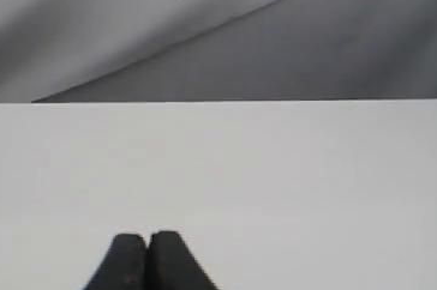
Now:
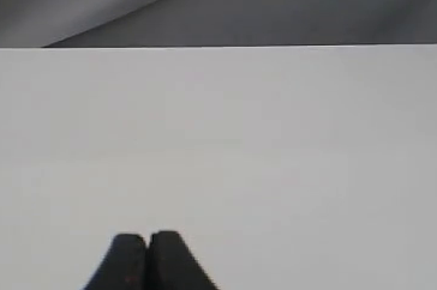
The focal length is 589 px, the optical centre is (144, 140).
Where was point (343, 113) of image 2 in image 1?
[334, 168]
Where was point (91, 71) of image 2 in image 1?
[89, 126]
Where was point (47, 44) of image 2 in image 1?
[43, 98]
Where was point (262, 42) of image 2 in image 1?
[256, 95]
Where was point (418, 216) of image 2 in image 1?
[408, 273]
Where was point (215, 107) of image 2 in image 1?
[209, 162]
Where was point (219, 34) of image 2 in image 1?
[214, 87]
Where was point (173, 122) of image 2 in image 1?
[168, 177]
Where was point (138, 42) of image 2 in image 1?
[136, 95]
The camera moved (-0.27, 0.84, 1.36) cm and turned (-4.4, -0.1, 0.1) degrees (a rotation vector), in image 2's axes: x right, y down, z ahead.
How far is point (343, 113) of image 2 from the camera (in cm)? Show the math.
Match in image 1: (334, 168)
Lens distortion: small
Without the rotation = (334, 168) rotated by (4.4, 0.1, -0.1) degrees = (335, 122)
Parallax in y = 122 − 113 = 9 px, too small to triangulate
Depth ≈ 55.8 cm
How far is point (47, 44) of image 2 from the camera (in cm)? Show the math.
Match in image 1: (43, 98)
Lens distortion: small
Without the rotation = (43, 98) rotated by (4.4, 0.1, -0.1) degrees = (43, 52)
Parallax in y = 52 − 44 = 8 px, too small to triangulate
Depth ≈ 95.8 cm
